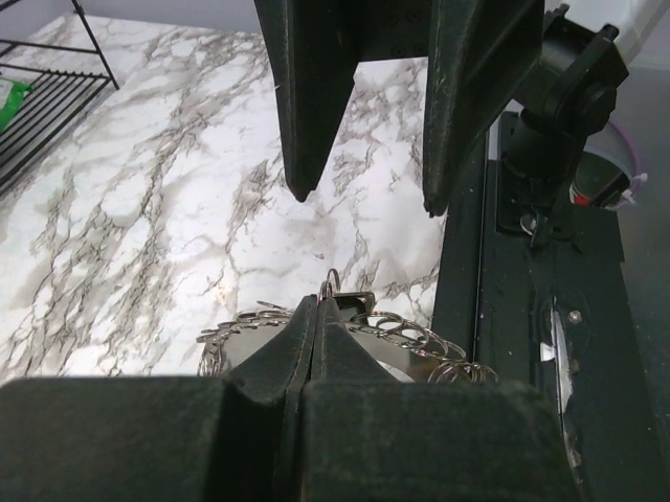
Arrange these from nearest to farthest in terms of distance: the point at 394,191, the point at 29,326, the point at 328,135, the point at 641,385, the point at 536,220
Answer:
the point at 328,135 → the point at 641,385 → the point at 29,326 → the point at 536,220 → the point at 394,191

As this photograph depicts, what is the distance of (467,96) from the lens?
0.122m

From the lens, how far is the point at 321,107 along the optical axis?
0.500ft

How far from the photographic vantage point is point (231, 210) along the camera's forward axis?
1.376 ft

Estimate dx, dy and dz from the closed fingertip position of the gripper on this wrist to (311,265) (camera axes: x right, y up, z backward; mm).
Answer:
(-18, 10, -226)

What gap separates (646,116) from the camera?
504 millimetres

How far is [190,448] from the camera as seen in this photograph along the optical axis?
0.031m

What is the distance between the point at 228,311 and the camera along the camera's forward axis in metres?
0.347

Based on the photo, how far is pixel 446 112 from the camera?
0.115 metres

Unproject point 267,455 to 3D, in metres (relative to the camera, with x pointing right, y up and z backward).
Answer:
(-0.009, -0.027, -0.054)

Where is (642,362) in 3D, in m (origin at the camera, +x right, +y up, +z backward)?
(0.234, -0.082, -0.311)

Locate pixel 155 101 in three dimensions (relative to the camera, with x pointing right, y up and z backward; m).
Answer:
(-0.244, 0.206, -0.544)

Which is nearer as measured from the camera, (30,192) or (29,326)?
(29,326)

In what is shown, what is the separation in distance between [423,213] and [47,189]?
0.405 meters

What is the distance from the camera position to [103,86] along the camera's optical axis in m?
0.562

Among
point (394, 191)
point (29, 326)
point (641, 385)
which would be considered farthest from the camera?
point (394, 191)

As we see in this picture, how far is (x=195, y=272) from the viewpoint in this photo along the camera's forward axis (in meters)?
0.372

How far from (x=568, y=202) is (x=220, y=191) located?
14.13 inches

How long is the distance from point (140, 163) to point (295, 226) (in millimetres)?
209

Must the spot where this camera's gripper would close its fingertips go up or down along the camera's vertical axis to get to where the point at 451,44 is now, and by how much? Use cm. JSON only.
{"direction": "up", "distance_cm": 7.7}

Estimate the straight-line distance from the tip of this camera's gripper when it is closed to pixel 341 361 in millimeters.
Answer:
62

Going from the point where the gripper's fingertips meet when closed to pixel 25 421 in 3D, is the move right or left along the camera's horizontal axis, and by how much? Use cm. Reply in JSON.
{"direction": "left", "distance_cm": 1.8}

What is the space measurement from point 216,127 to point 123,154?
0.113 metres

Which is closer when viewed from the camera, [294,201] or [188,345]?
[188,345]

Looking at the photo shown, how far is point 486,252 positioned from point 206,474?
379 millimetres

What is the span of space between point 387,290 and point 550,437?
1.077 ft

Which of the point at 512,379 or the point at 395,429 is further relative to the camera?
the point at 512,379
